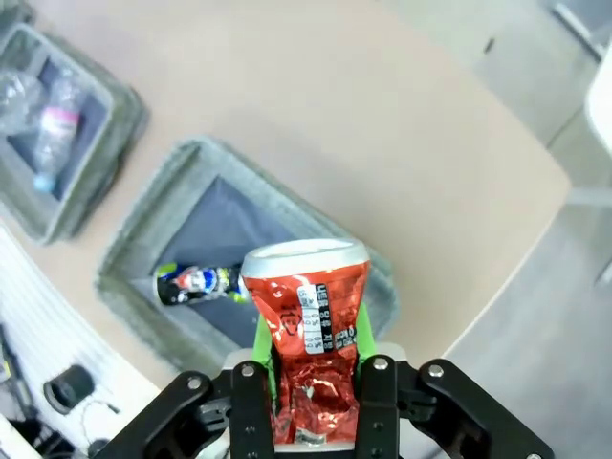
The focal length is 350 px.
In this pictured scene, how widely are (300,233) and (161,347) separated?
216 mm

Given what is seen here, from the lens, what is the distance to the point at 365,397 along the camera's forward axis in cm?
9.0

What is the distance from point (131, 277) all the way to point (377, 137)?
0.328 m

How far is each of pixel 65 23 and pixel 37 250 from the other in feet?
1.105

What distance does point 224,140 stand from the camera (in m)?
0.369

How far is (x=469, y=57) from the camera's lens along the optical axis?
1.149m

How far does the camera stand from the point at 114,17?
13.90 inches

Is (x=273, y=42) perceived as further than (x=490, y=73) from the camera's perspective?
No

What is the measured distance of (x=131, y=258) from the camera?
0.382m

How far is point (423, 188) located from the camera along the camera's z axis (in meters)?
0.366

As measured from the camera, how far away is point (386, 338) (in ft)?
1.274

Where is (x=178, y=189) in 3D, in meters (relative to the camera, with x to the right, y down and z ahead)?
(-0.139, -0.053, 0.371)

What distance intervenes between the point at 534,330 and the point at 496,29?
1311 mm

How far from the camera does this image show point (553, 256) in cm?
122.0

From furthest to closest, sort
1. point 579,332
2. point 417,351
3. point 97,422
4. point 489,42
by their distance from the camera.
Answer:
point 579,332
point 489,42
point 97,422
point 417,351

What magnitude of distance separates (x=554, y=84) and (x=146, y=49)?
157.2 centimetres

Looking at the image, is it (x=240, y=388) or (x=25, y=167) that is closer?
(x=240, y=388)

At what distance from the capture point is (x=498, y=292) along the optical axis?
37.7 cm

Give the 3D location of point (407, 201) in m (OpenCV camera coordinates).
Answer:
(0.115, -0.040, 0.369)

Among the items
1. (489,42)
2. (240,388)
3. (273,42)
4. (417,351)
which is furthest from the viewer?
(489,42)

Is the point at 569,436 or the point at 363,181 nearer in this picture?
the point at 363,181

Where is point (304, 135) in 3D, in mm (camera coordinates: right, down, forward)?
(2, -110, 365)

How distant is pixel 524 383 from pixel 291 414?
1.688m
